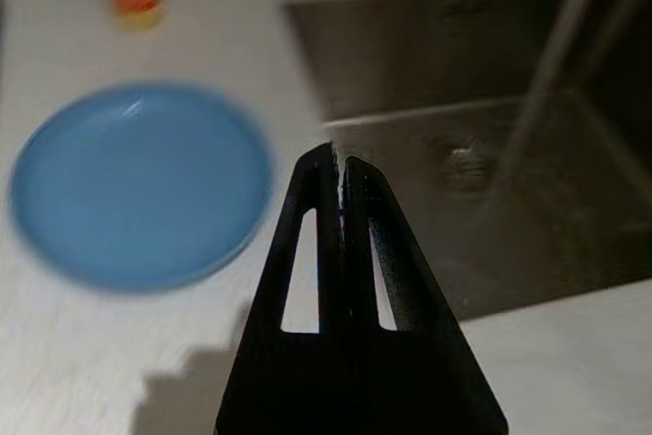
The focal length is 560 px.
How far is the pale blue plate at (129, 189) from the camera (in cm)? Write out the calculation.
Actual size ≈ 20.0 cm
Opposite edges: (12, 207), (270, 168)
Size in the image = √((270 − 12)² + (207 − 168)²) = 261 px
Depth = focal length × actual size / size in the image = 560 × 20.0 / 261 = 42.9 cm
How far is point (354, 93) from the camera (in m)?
0.764
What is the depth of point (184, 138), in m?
0.484
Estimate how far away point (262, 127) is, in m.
0.509
